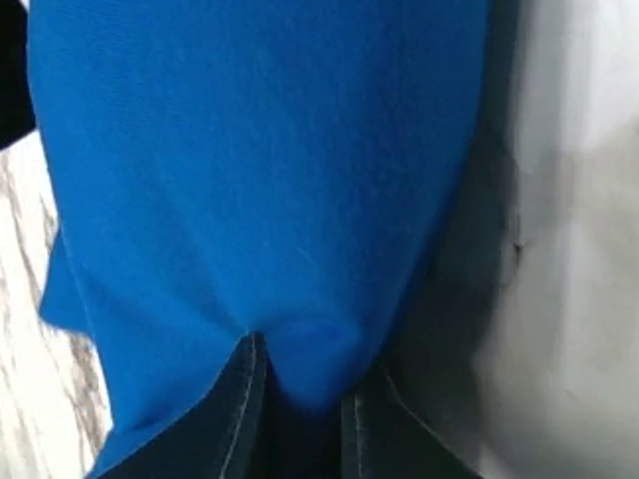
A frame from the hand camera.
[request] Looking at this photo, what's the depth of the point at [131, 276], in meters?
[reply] It's 0.135 meters away.
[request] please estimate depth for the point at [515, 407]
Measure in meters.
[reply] Looks like 0.131 meters.
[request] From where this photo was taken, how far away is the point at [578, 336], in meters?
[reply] Estimated at 0.117 meters.
